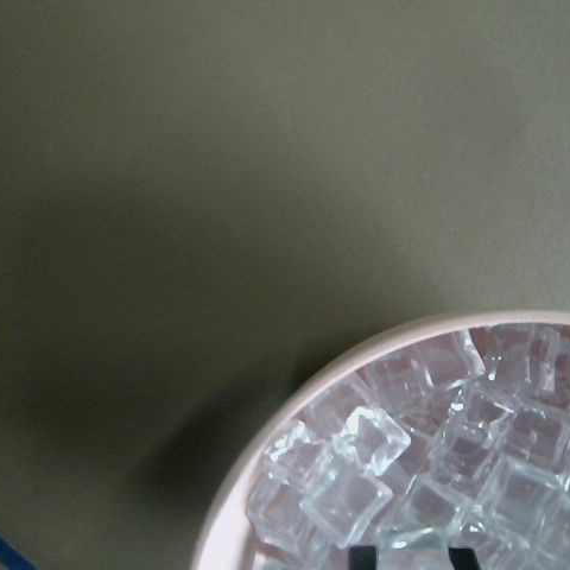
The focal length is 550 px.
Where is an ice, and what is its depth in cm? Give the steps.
Pixel: (343, 501)
Edges: (317, 480), (369, 521)
Size in pixels = √((369 − 317)² + (521 − 480)²) = 66 px
Actual size ≈ 2.5 cm
Depth = focal length × actual size / size in pixels = 550 × 2.5 / 66 = 20.8 cm
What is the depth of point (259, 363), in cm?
25.5
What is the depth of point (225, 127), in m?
0.237
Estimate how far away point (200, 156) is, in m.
0.239
